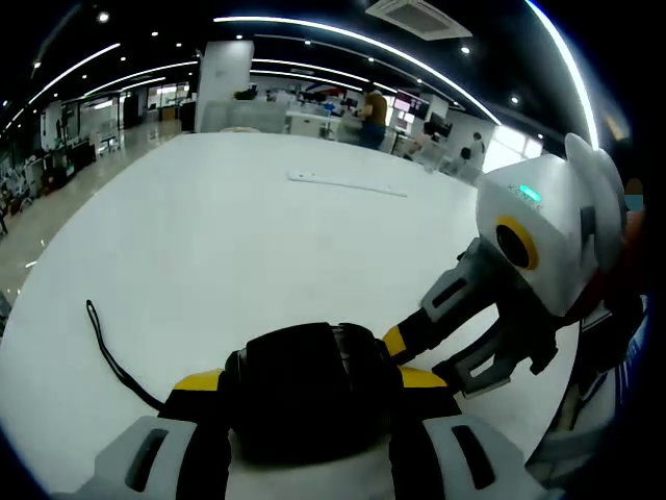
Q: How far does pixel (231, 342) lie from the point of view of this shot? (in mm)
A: I'd say 154 mm.
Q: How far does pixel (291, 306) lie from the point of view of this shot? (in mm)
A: I'd say 194 mm.
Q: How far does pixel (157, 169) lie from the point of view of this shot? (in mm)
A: I'd say 382 mm.
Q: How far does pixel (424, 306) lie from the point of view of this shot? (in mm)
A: I'd say 143 mm.
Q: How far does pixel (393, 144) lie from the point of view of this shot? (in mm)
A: I'd say 3064 mm.
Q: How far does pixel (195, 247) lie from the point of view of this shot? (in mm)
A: I'd say 223 mm.
